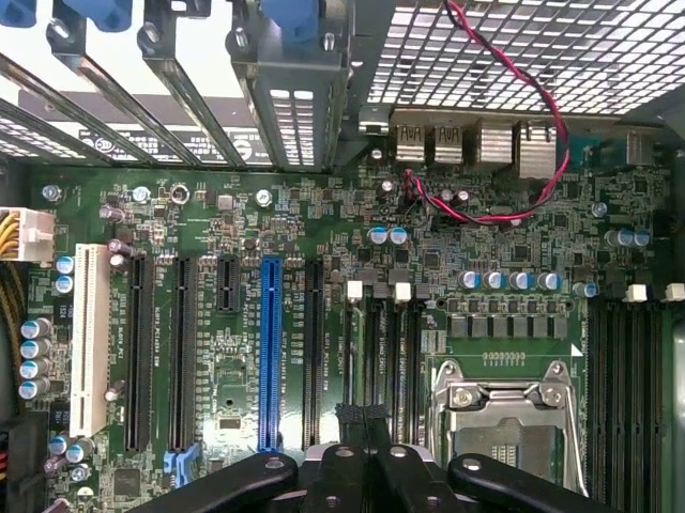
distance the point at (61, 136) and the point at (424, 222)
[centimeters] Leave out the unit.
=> 16.1
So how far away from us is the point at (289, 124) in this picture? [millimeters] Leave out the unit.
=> 141
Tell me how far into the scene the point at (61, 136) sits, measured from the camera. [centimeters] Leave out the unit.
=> 16.0
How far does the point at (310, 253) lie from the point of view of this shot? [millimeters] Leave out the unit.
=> 209
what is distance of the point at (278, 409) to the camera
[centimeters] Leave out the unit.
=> 20.4
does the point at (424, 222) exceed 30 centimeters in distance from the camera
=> no
